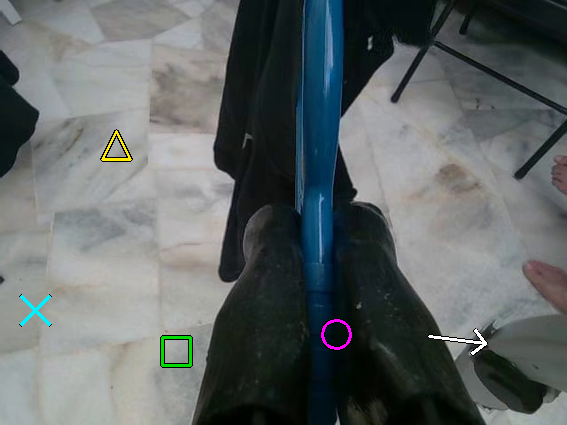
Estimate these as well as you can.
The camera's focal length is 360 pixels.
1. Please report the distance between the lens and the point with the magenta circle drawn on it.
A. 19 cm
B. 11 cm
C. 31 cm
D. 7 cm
D. 7 cm
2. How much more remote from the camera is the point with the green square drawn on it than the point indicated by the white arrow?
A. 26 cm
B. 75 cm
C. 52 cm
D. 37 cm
D. 37 cm
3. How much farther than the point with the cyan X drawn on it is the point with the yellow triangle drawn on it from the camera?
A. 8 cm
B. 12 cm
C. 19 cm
C. 19 cm
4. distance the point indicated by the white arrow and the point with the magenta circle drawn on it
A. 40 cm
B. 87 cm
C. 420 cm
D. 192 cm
A. 40 cm
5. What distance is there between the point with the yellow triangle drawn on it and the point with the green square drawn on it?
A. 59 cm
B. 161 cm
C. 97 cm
A. 59 cm
